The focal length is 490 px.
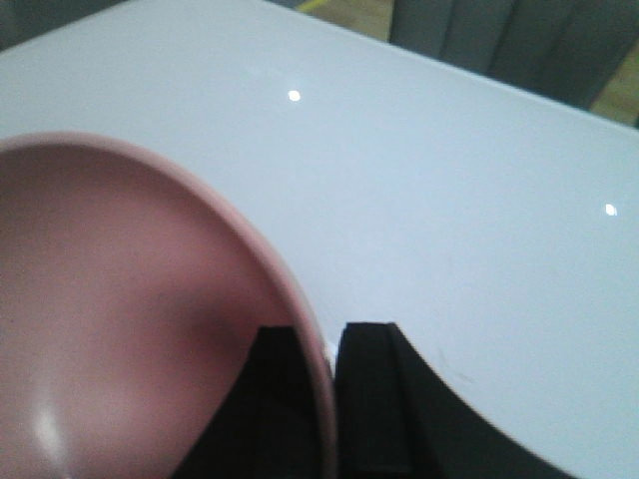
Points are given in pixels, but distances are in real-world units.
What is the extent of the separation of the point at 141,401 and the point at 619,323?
1.243 ft

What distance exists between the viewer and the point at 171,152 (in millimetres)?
515

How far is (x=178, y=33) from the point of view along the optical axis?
0.692m

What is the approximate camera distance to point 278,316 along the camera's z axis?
14.4 centimetres

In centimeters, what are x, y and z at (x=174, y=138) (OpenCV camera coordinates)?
(-15.3, -9.7, 53.1)

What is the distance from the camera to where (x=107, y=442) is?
152 millimetres

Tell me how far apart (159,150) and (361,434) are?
0.482 metres

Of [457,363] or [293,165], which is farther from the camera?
[293,165]

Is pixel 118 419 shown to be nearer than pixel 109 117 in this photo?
Yes

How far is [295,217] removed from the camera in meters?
0.458

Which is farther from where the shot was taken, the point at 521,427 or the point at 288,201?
the point at 288,201

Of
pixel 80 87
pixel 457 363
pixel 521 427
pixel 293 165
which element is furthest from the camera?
pixel 80 87

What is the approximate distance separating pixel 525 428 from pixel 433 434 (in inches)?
12.02

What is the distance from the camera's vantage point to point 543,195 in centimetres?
49.1

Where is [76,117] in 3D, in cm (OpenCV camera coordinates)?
(-26.6, -12.3, 55.0)

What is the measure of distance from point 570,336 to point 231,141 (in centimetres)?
37.0

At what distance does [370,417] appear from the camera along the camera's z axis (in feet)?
0.279

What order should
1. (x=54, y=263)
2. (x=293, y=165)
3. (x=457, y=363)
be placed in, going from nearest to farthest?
(x=54, y=263) < (x=457, y=363) < (x=293, y=165)

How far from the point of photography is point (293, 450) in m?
0.080

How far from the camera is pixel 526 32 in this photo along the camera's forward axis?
1008mm

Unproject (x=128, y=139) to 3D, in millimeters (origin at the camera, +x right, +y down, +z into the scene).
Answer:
(-201, -95, 527)

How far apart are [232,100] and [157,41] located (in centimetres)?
18.0

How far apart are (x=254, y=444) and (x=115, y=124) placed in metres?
0.530
